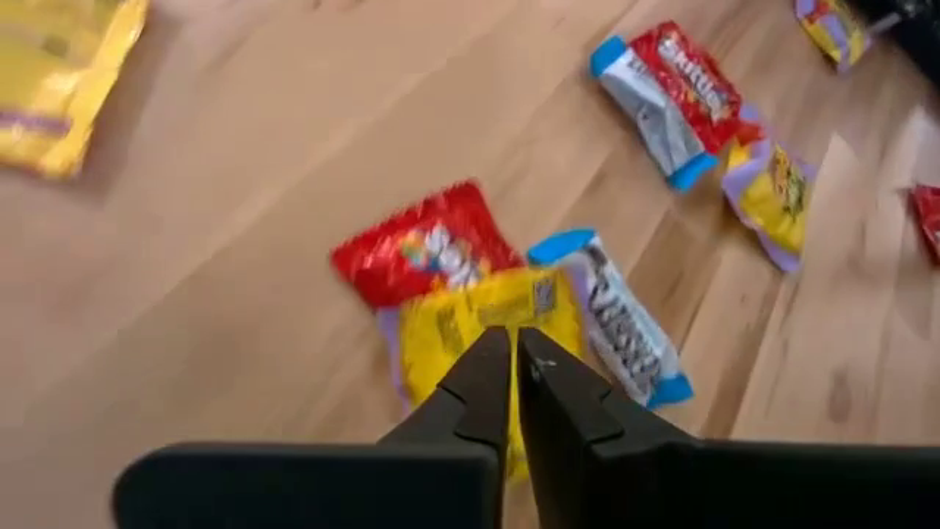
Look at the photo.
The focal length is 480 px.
fingertip plane to the yellow packet at [66, 37] - 0.07 meters
three-part gripper move to the red candy packet at [435, 249] - 0.02 meters left; 0.00 meters up; 0.08 meters forward
horizontal and vertical end effector correction for the yellow packet at [66, 37] - 0.14 meters left; 0.07 meters up
